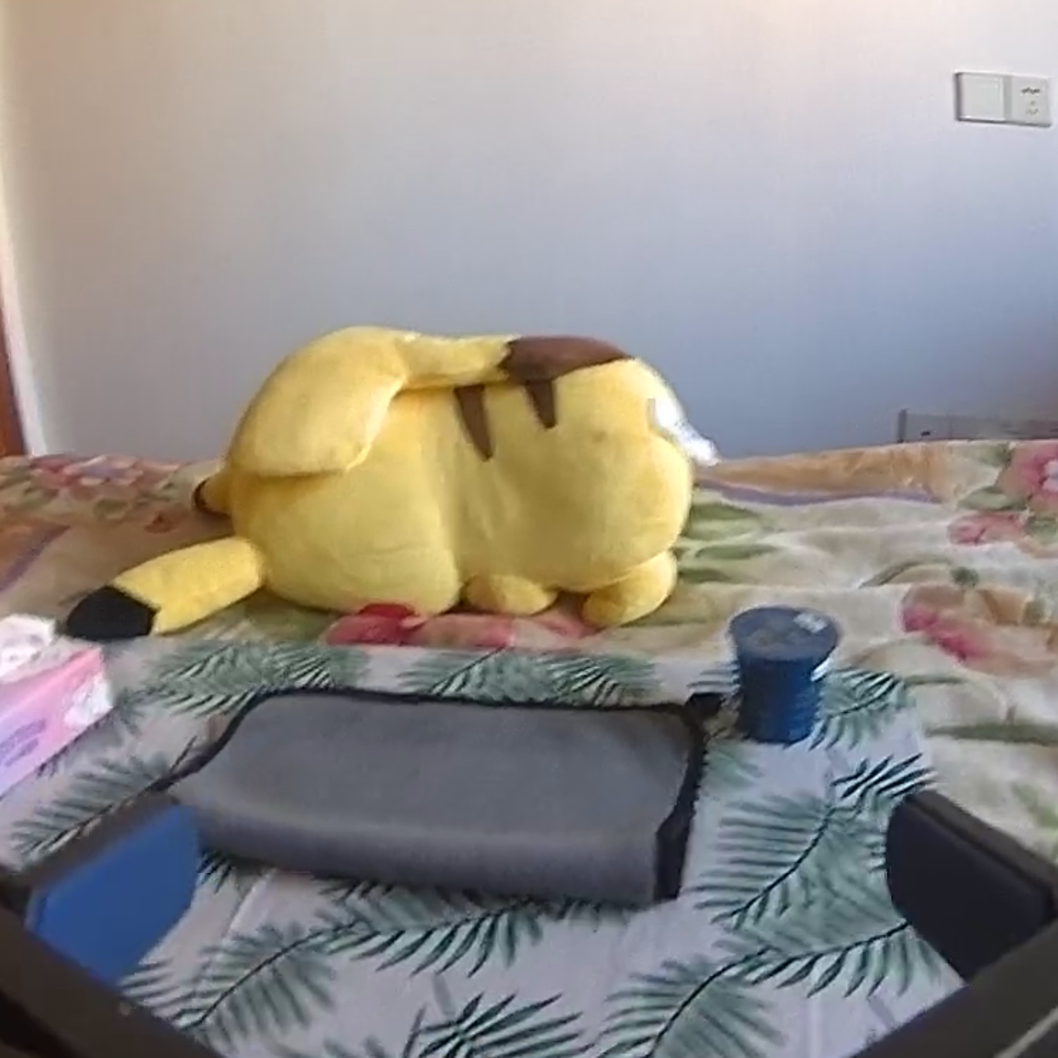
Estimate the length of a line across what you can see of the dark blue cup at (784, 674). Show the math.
Physical size ≈ 8.2 cm
Edge pixels: (784, 608), (784, 743)
Apparent size = 743 - 608 = 135 px
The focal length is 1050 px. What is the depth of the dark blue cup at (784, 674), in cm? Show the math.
Distance = focal length · physical size / apparent size = 1050 · 8.2 / 135 = 63.8 cm
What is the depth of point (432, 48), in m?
1.632
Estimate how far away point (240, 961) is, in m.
0.460
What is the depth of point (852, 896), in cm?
49.0
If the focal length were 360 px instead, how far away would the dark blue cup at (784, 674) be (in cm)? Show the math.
Distance = focal length · physical size / apparent size = 360 · 8.2 / 135 = 21.9 cm
